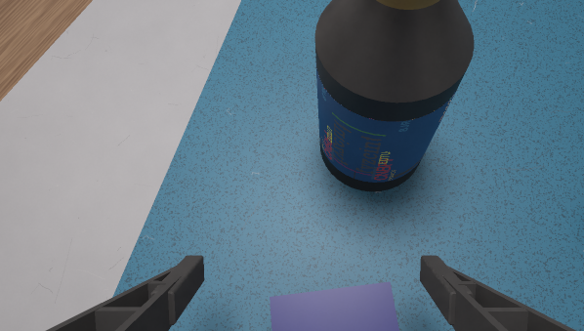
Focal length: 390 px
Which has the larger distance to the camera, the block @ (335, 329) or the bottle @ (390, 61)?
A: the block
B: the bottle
A
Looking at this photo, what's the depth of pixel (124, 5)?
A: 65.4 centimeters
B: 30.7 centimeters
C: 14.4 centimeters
B
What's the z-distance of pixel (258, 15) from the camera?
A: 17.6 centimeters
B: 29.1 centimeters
B
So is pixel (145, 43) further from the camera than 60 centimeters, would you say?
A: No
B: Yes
A
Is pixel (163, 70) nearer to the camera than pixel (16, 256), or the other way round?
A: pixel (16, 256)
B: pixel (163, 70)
A
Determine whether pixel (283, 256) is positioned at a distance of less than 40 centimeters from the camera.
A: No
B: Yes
B
